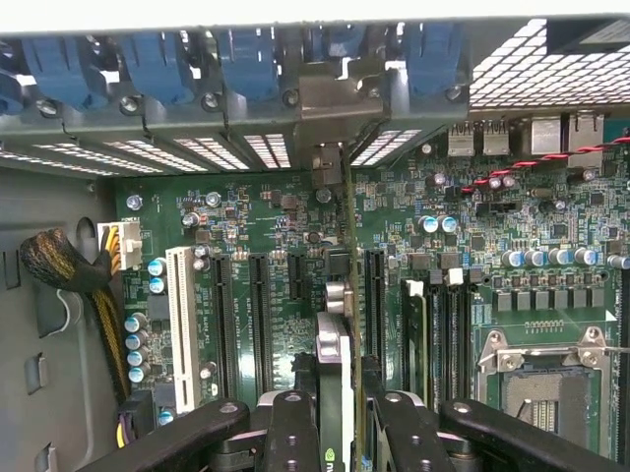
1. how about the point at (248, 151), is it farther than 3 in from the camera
Yep.
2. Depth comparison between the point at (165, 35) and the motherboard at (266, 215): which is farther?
The motherboard at (266, 215).
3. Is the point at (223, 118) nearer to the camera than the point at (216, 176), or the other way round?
The point at (223, 118).
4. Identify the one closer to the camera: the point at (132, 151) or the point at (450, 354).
The point at (132, 151).
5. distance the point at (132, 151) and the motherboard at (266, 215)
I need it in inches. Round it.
About 3 in.
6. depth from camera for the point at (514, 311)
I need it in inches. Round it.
About 8 in.
